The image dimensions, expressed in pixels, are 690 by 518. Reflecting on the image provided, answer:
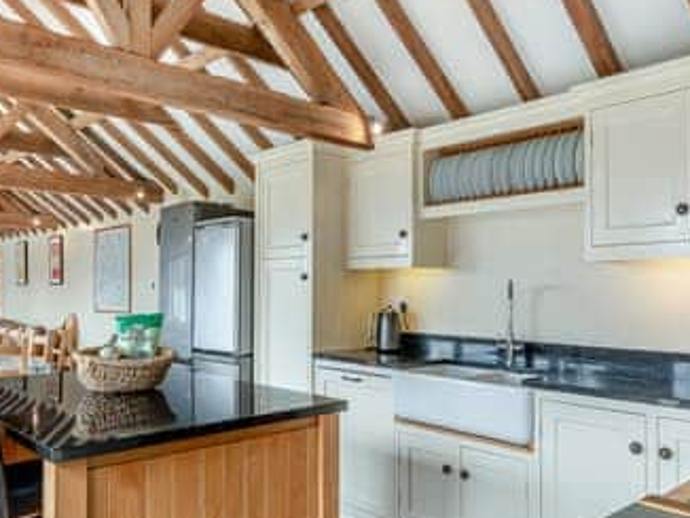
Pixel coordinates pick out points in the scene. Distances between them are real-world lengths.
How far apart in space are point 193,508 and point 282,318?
226 cm

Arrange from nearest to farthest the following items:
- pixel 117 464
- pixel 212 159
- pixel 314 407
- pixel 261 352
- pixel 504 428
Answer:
pixel 117 464, pixel 314 407, pixel 504 428, pixel 261 352, pixel 212 159

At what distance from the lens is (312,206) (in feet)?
12.7

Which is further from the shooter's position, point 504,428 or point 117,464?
point 504,428

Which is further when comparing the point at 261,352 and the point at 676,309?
the point at 261,352

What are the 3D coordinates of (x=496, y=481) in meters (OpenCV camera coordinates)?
(0.67, 1.00, 2.88)

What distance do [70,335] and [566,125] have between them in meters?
4.69

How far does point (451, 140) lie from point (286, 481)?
2.19 meters

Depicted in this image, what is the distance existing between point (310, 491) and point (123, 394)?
0.73 meters

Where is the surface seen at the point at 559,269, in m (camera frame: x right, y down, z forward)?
(1.12, 0.06, 3.42)

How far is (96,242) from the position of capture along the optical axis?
8.09 meters

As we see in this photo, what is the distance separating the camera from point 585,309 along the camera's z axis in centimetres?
330

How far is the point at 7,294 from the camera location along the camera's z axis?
1076 centimetres

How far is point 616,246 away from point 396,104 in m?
1.75

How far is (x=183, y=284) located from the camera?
4840 mm

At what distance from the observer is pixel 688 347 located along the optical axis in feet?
9.68

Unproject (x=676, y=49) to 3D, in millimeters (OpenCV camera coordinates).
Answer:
(1450, -915, 2919)

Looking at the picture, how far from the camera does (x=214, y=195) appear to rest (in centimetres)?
620

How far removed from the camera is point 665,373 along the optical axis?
9.83 feet

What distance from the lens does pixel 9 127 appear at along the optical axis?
6531mm

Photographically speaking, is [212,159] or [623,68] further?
[212,159]

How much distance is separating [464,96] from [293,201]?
119 cm

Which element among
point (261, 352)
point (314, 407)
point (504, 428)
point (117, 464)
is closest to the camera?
point (117, 464)
